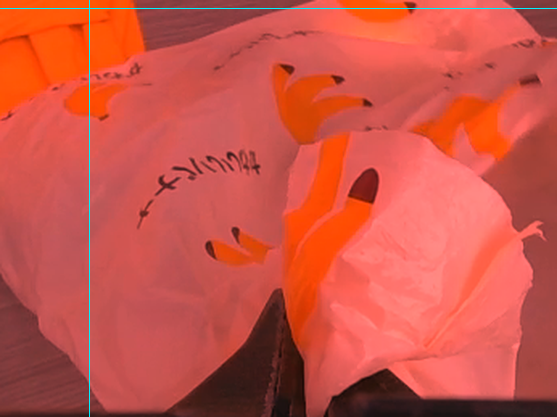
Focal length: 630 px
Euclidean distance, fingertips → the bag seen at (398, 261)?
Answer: ~55 millimetres
